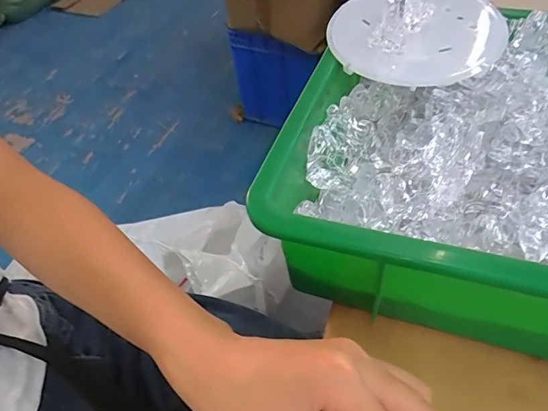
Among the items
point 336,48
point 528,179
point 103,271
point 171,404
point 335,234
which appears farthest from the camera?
point 171,404

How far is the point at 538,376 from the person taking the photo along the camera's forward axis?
0.767 ft

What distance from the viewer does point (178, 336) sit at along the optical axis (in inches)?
8.48

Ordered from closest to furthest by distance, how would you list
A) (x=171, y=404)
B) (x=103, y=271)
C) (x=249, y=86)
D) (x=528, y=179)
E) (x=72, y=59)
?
(x=103, y=271)
(x=528, y=179)
(x=171, y=404)
(x=249, y=86)
(x=72, y=59)

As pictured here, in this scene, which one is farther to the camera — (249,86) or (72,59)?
(72,59)

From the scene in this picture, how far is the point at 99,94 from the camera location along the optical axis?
1.928 m

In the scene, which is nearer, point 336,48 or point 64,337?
point 336,48

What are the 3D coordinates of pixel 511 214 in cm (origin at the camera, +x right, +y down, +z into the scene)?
(15.4, 0.6, 26.3)

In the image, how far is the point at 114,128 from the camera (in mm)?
1709

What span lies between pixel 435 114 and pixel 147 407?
32.5cm

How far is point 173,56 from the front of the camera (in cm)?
214.8

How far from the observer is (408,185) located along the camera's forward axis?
280 mm

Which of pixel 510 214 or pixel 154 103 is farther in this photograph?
pixel 154 103

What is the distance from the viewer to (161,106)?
1.818 m

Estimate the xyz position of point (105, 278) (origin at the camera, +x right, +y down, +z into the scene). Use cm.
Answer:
(-10.1, 4.4, 25.5)

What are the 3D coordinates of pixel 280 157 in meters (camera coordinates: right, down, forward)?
(0.004, -0.028, 0.242)

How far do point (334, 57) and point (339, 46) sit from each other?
1.4 cm

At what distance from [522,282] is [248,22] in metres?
1.343

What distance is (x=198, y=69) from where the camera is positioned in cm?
197.4

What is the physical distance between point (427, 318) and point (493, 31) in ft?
0.712

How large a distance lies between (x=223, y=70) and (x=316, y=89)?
1.678m

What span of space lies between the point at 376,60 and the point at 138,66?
6.721 ft

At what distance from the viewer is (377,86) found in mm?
323
